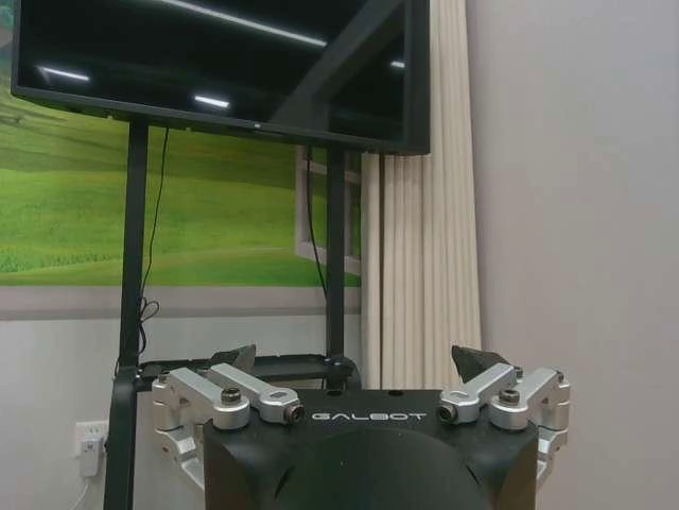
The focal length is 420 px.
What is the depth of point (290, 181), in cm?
123.7
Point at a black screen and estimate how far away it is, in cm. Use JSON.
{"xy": [213, 64], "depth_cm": 94.0}
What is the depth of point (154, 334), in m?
1.097
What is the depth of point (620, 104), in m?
0.905
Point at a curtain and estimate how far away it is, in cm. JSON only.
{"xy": [419, 267], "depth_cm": 120.6}
